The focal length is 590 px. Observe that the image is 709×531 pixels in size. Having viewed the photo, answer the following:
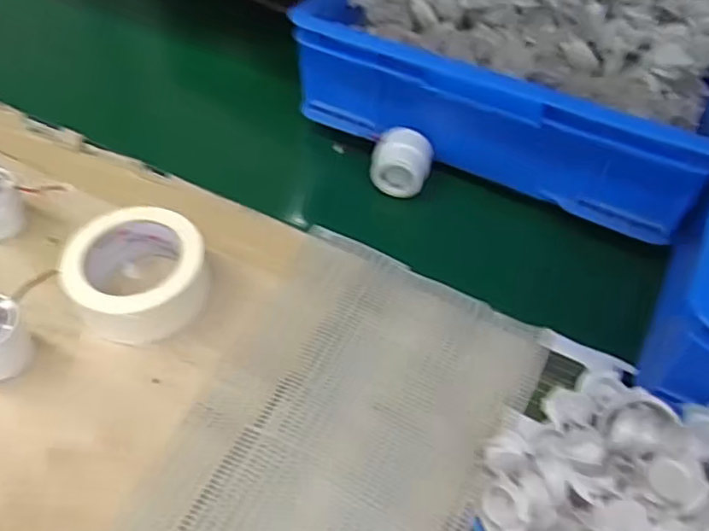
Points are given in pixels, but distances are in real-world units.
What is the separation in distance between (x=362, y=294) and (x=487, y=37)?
30.1 centimetres

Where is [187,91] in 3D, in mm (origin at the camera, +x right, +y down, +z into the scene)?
(-321, -335, 1145)

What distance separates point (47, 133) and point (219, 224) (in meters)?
0.240

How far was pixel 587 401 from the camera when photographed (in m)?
0.436

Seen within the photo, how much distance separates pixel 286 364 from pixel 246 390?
38 mm

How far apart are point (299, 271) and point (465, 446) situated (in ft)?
0.678

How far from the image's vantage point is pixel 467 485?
16.78 inches

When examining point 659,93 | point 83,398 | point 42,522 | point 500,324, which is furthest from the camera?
point 659,93

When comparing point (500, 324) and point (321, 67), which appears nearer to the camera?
point (500, 324)

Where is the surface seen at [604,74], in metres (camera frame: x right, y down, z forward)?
(0.254, -0.194, 0.604)

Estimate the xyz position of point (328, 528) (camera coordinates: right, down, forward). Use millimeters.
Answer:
(-18, 178, 402)

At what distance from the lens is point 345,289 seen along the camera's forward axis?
20.69 inches

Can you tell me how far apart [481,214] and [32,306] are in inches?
17.26

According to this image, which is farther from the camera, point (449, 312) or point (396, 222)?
point (396, 222)

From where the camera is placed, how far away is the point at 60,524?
15.69 inches

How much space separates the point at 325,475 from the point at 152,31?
3.100 ft

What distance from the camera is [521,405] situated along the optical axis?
0.465 m

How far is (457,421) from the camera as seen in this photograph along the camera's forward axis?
0.457 m

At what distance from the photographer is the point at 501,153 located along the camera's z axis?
588mm

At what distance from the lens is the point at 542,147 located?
22.03 inches

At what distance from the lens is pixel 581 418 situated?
428mm

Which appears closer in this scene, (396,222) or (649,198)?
(649,198)

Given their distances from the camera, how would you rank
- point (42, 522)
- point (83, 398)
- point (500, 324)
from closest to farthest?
point (42, 522), point (83, 398), point (500, 324)
